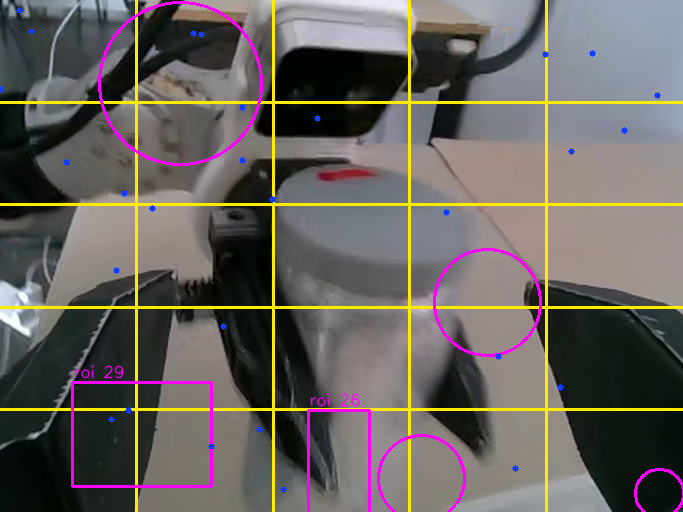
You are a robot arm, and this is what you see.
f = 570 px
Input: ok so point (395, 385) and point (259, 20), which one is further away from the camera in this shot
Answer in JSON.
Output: {"estimate": "point (259, 20)"}
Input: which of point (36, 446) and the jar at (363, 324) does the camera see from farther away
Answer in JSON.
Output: {"estimate": "jar at (363, 324)"}
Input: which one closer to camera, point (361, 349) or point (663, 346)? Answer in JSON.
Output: {"estimate": "point (663, 346)"}
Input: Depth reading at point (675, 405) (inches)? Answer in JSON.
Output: {"estimate_in": 2.8}
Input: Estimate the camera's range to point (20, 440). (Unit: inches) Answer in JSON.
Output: {"estimate_in": 2.2}
